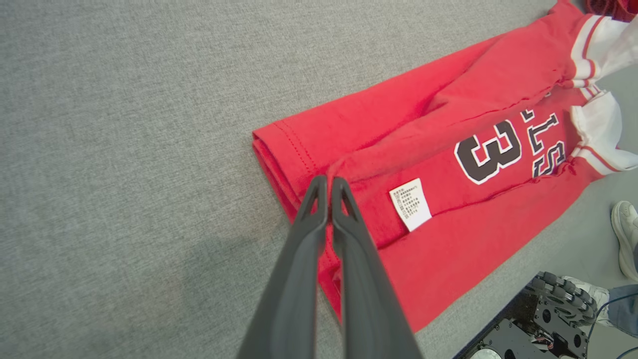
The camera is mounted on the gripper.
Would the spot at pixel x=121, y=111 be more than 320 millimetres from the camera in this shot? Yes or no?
No.

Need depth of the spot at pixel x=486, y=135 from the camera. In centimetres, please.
19.9 centimetres.

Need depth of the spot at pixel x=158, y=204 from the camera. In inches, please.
4.9 inches.

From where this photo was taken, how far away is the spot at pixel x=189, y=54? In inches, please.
5.8 inches.

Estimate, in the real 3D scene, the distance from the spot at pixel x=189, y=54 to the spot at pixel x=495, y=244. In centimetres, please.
25.0 centimetres.

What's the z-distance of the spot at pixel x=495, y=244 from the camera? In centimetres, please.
18.0 centimetres.

